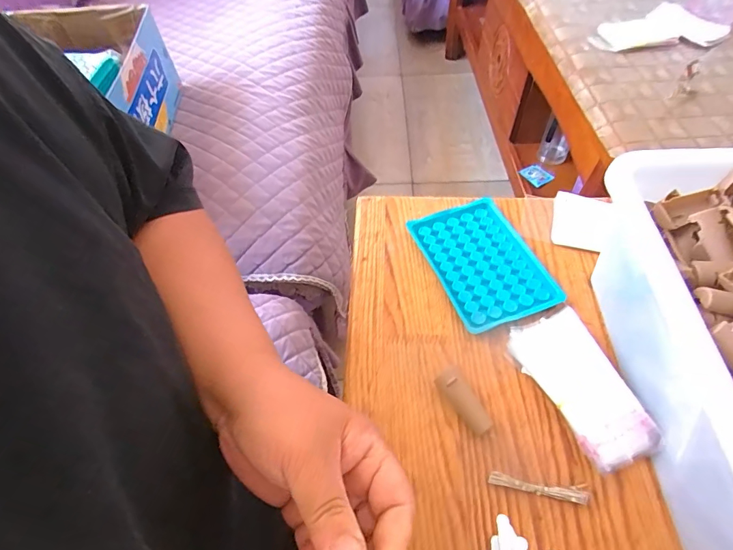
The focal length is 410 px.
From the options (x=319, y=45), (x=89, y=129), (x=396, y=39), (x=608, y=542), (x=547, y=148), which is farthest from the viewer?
(x=396, y=39)

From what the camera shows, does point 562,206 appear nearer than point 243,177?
Yes

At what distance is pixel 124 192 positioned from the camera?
0.262 meters

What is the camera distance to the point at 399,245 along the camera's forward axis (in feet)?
1.335

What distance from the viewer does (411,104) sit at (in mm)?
1481

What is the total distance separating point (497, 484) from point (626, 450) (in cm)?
9.3

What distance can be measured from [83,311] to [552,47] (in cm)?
76.7

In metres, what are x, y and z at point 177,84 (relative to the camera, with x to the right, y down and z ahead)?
(-0.334, -0.335, 0.730)

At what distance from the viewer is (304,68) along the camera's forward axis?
0.814 metres

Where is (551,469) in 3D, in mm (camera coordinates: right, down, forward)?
(129, 135, 289)

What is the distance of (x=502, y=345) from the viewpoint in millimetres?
339

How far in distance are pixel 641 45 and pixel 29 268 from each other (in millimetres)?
854

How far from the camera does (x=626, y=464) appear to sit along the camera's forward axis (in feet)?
0.935

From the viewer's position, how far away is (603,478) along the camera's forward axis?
27.9 centimetres

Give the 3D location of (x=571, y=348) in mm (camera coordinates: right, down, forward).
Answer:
(157, 56, 316)

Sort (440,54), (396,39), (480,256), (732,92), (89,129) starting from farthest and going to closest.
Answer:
(396,39), (440,54), (732,92), (480,256), (89,129)

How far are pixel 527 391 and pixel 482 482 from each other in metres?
0.077

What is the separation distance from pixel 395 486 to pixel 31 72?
281 mm

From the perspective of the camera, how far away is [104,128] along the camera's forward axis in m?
0.247

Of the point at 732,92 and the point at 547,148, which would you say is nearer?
the point at 732,92

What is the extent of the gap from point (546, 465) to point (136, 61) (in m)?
0.690

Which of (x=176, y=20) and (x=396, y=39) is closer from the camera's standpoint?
(x=176, y=20)

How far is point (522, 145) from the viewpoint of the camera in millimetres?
1035
